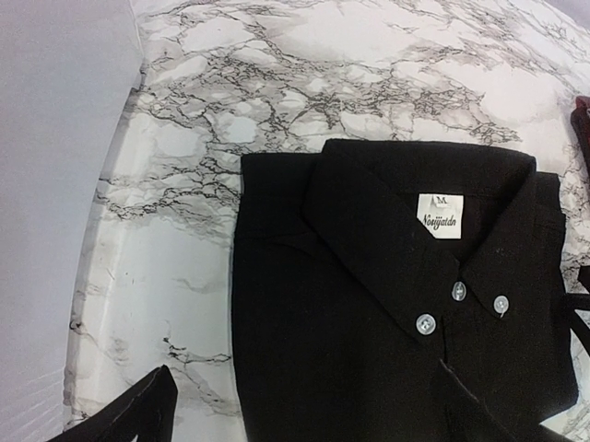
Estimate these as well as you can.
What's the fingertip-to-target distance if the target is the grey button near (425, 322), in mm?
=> 92 mm.
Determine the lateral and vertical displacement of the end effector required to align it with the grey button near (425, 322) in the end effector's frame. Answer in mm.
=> Right 67 mm; down 25 mm.
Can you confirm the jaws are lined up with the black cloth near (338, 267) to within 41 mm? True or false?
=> True.
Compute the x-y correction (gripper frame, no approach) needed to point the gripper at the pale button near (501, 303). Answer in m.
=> Right 0.13 m; down 0.03 m.
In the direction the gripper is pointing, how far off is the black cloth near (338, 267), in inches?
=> 3 in.
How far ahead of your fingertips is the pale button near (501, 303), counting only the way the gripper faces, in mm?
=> 71 mm.
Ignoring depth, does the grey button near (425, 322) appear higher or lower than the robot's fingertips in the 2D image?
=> Higher.
